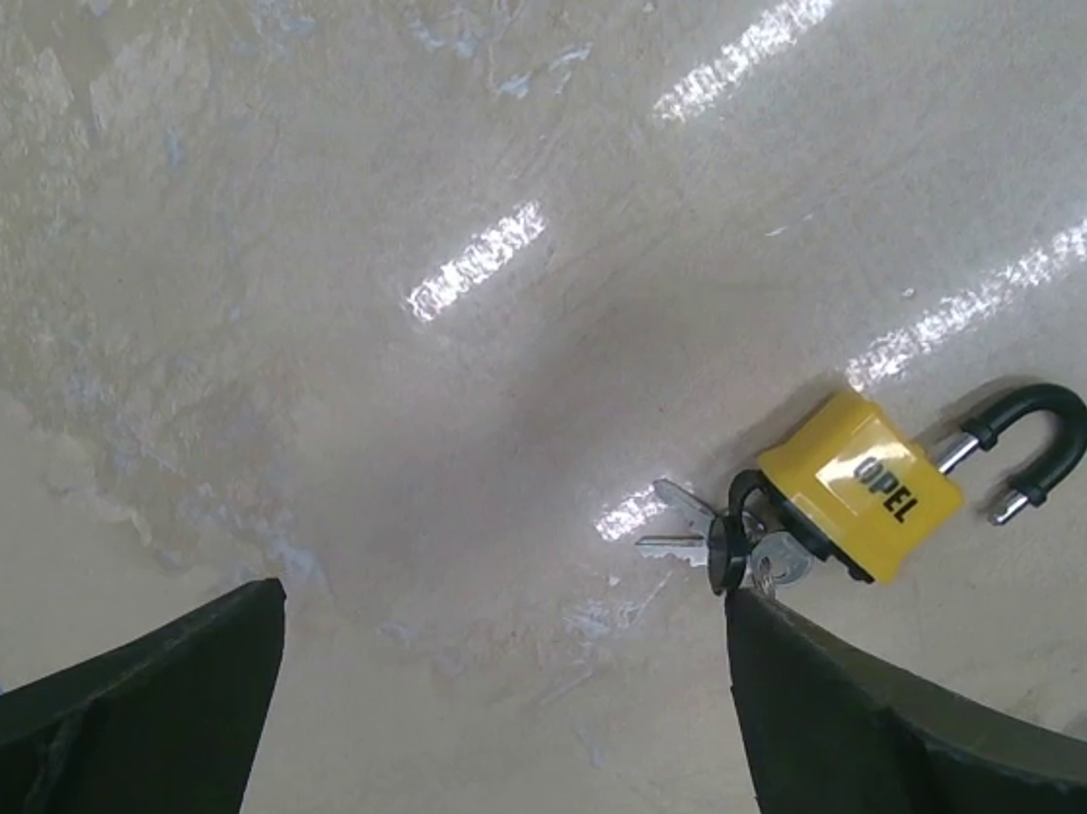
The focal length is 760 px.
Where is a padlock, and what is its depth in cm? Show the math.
Location: (858, 491)
Edges: (784, 525), (1064, 388)
Apparent size = √((1064 − 784)² + (525 − 388)²) = 312 px
Actual size ≈ 8.6 cm
Depth = focal length × actual size ÷ apparent size = 760 × 8.6 ÷ 312 = 20.9 cm
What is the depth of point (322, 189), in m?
0.230
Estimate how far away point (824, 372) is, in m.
0.226
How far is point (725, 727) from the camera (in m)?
0.270
